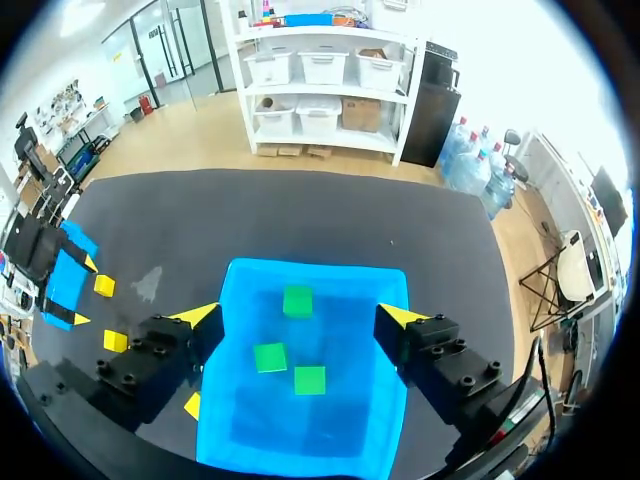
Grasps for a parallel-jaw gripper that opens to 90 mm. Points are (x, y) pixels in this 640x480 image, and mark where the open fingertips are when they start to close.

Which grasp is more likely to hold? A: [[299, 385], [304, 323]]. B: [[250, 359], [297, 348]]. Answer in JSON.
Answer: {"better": "B", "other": "slips"}

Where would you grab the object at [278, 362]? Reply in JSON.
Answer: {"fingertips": [[273, 330], [276, 384]]}

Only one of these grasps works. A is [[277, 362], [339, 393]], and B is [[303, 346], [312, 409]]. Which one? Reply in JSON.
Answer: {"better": "B", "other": "blocked"}

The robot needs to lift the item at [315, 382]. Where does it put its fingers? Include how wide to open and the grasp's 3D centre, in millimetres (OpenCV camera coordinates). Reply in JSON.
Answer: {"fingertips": [[288, 401], [333, 352]], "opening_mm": 73, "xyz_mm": [4, 149, 181]}

